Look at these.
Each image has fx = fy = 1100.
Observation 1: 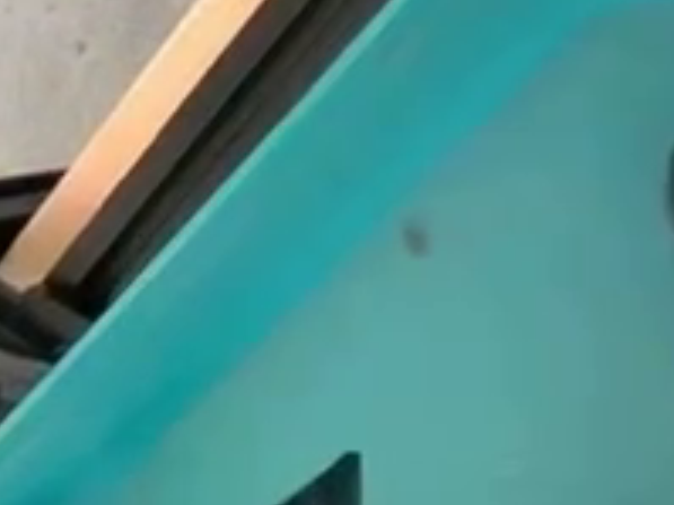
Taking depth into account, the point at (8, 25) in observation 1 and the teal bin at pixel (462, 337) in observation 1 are 1126 mm apart.
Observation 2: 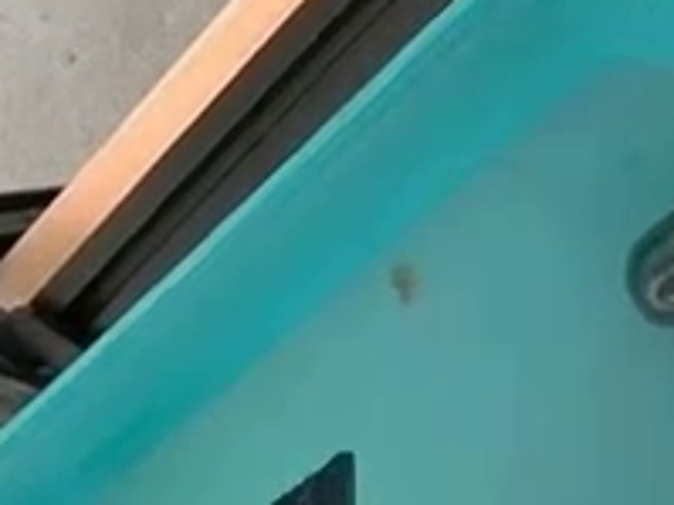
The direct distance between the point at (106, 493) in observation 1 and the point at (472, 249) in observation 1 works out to 100 mm.
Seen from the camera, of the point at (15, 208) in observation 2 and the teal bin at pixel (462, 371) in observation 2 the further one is the point at (15, 208) in observation 2.
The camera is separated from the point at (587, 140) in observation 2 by 200 mm.
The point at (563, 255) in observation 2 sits 204 mm from the camera.
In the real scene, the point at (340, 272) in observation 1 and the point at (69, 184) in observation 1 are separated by 60 mm, point to point.
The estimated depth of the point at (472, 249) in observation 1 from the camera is 210 mm.
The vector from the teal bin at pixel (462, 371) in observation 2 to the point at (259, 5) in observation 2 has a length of 80 mm.
